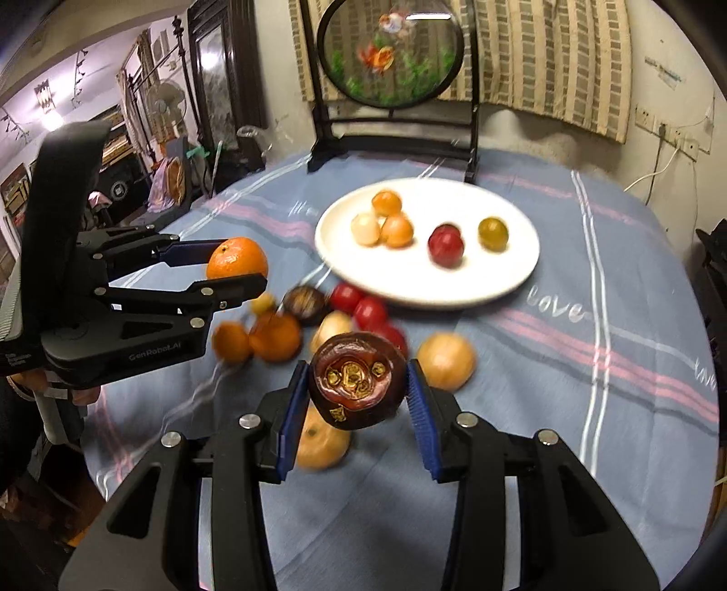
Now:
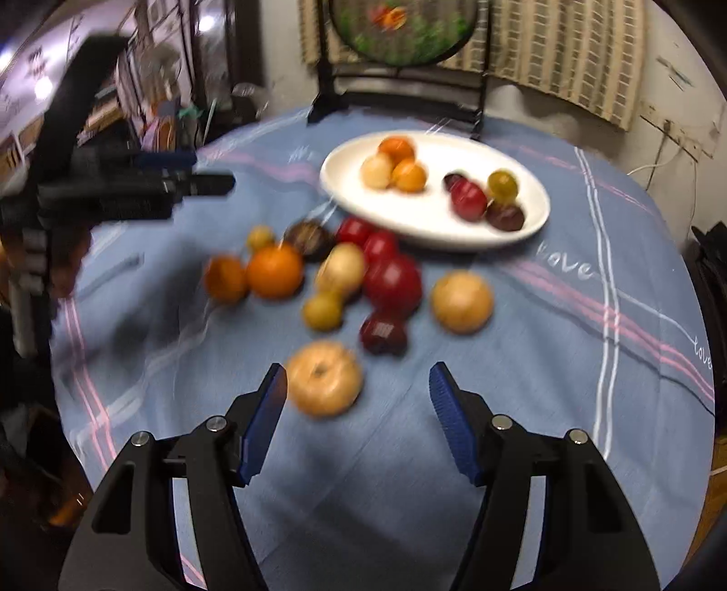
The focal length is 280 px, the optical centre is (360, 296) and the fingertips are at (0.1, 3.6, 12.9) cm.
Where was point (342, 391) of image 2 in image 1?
[331, 449]
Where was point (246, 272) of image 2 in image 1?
[250, 337]
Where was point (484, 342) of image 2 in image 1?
[466, 398]
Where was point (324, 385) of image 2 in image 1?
[315, 444]
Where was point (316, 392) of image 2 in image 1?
[308, 449]
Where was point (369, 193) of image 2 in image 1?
[361, 252]
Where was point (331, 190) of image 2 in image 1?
[324, 255]
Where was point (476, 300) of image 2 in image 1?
[459, 358]
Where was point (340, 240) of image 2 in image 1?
[332, 305]
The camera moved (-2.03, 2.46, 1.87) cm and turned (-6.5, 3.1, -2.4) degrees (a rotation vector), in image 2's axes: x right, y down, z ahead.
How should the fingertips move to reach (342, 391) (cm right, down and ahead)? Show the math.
Same point in image 1: (331, 449)
Lens distortion: too large to triangulate
Depth by eye ≈ 14.2 cm
Right of the camera ≈ -0.9 cm
Down from the camera ≈ 5.0 cm
From the fingertips = (right, down, depth) − fingertips = (-0.9, 5.0, 14.2) − (0.1, 3.6, 12.9) = (-1.0, 1.4, 1.3) cm
If I closed now, would that point be between the fingertips? maybe
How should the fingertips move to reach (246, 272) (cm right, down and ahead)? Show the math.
Same point in image 1: (250, 337)
Lens distortion: too large to triangulate
Depth by eye ≈ 20.5 cm
Right of the camera ≈ -8.8 cm
Down from the camera ≈ -1.9 cm
From the fingertips = (right, down, depth) − fingertips = (-8.8, -1.9, 20.5) − (0.1, 3.6, 12.9) = (-8.9, -5.5, 7.6) cm
If I closed now, would that point be between the fingertips? no
